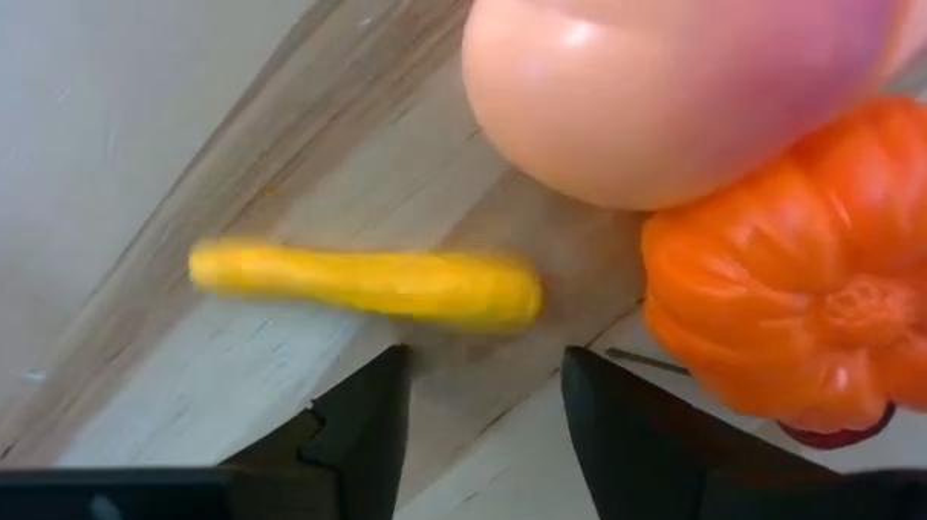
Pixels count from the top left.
How far apart are the fingertips and the thin yellow vegetable seen at (364, 286)?
Options: 34 mm | 23 mm
34 mm

Aligning with the orange pumpkin seen at (790, 312). Lateral correction? Vertical correction?
Options: right: 36 mm / up: 29 mm | right: 36 mm / down: 29 mm | left: 36 mm / up: 29 mm | left: 36 mm / down: 29 mm
right: 36 mm / up: 29 mm

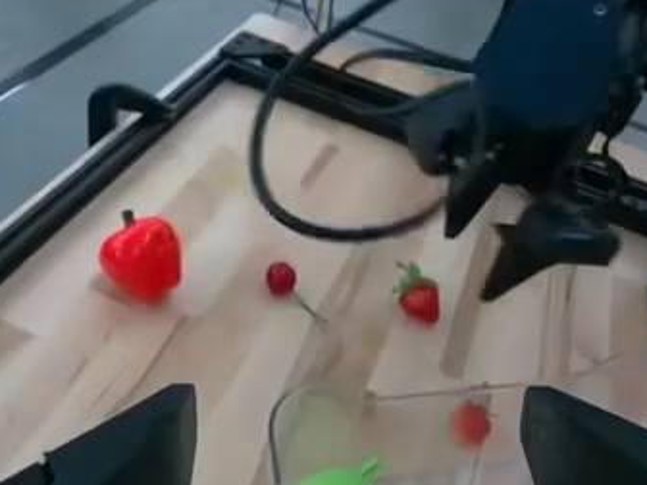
How far apart are the fingertips and the tupperware seen at (493, 430)?
Options: 366 mm | 644 mm
366 mm

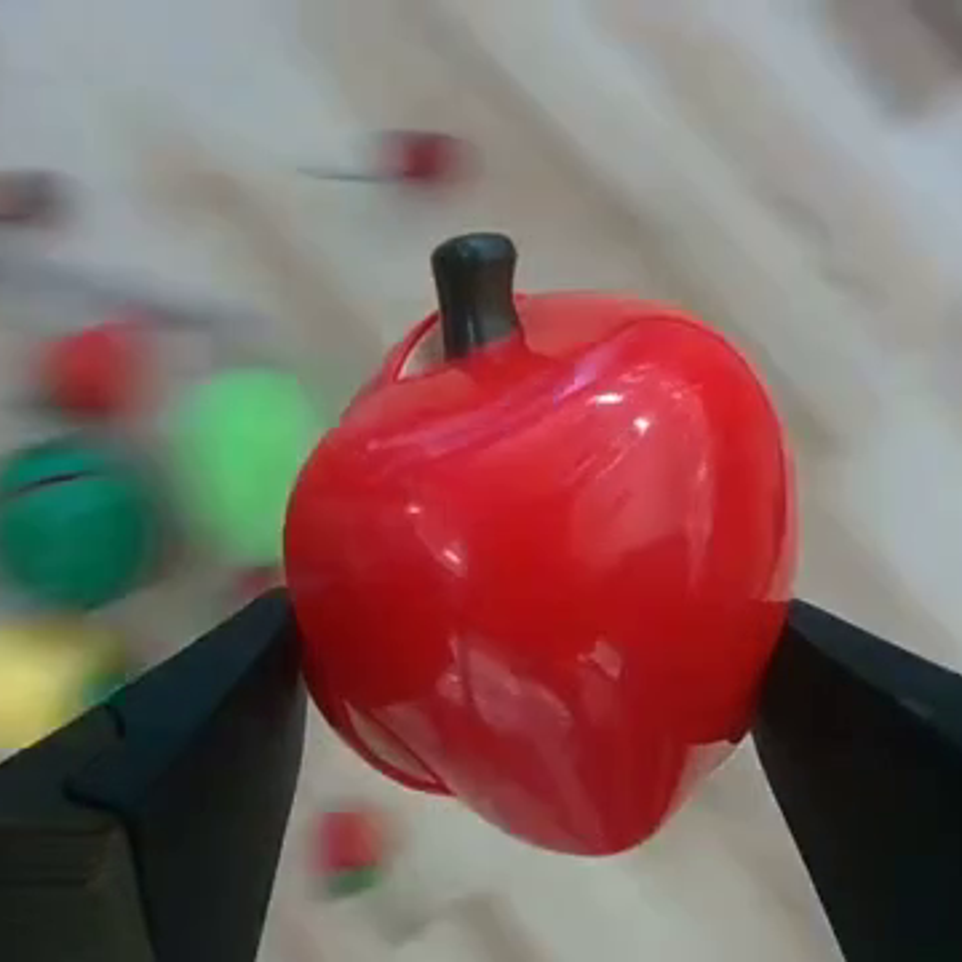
How far apart are the fingertips and the shiny red apple seen at (543, 559)?
Options: 31 mm | 17 mm | 10 mm
31 mm

